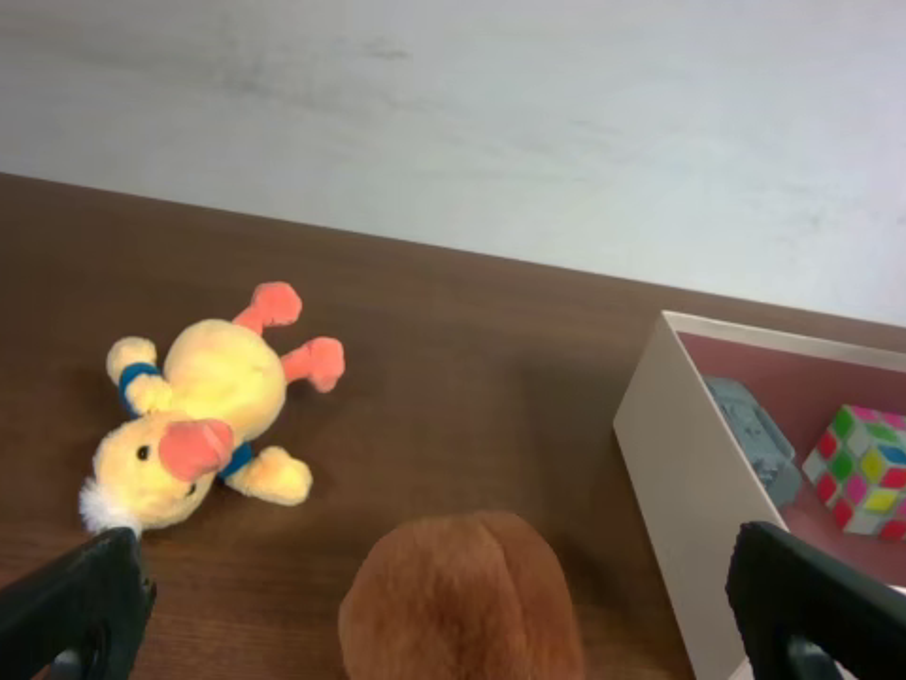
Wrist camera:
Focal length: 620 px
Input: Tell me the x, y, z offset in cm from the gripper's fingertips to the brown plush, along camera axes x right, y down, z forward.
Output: [0.5, 4.9, 9.2]
